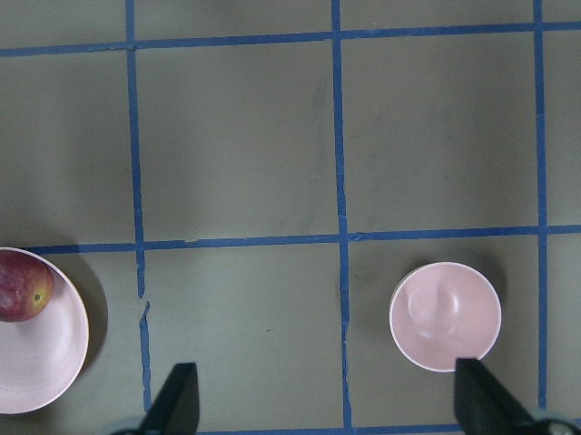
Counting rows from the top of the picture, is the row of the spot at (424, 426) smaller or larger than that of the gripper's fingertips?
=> larger
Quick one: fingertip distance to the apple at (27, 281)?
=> approx. 0.409m
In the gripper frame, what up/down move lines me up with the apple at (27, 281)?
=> 0.038m down
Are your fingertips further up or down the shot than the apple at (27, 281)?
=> down
